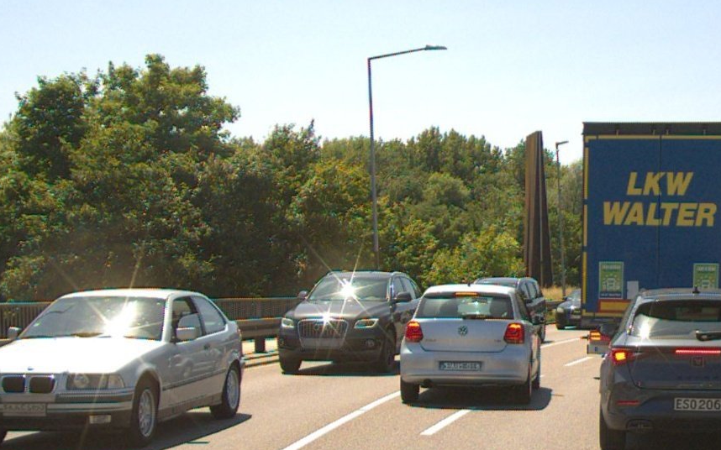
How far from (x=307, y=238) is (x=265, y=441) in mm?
31896

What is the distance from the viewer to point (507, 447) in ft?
40.7

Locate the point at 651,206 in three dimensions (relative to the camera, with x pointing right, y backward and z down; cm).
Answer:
(472, -2175, -30)

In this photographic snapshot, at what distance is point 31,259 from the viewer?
1638 inches

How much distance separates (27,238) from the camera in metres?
44.2

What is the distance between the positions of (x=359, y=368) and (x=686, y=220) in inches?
239

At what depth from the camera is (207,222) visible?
42768mm

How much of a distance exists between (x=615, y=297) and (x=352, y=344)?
14.5 ft

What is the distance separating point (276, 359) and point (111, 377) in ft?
42.3

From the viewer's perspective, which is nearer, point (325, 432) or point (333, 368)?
point (325, 432)

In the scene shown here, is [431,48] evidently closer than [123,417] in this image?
No

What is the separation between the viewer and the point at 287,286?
43.6 metres

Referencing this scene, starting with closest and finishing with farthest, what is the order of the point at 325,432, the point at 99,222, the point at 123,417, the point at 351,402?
the point at 123,417
the point at 325,432
the point at 351,402
the point at 99,222

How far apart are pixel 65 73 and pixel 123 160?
3643 millimetres

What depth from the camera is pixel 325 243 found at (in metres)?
45.0

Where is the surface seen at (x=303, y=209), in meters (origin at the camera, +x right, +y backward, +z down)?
(-1.80, -44.58, -0.46)

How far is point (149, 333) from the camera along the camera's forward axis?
535 inches

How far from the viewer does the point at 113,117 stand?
4647 cm

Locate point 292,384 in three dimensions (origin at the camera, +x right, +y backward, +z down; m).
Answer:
(-0.97, -19.73, 2.20)

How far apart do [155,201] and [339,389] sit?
85.1 feet

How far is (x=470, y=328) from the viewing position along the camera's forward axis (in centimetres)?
1654

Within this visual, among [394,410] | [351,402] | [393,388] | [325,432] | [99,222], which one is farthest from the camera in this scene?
[99,222]

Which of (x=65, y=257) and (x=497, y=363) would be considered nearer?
(x=497, y=363)
